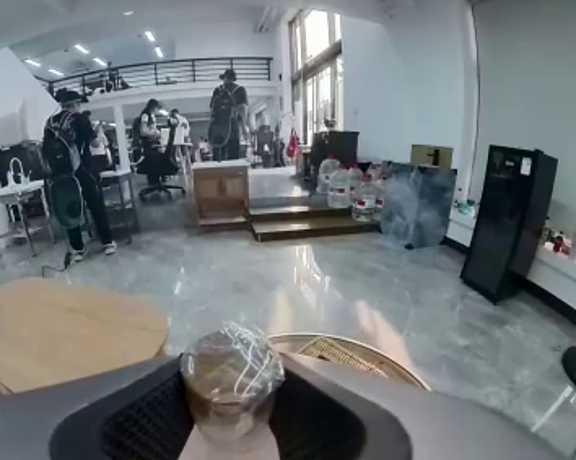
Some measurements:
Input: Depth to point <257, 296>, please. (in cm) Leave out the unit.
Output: 171.3
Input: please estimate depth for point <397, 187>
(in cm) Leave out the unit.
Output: 272.6
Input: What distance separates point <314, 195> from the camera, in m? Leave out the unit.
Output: 3.506
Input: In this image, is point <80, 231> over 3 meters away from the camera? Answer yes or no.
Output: No
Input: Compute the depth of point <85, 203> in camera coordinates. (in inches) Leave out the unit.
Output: 71.8
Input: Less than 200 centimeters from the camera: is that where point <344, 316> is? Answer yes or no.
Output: Yes
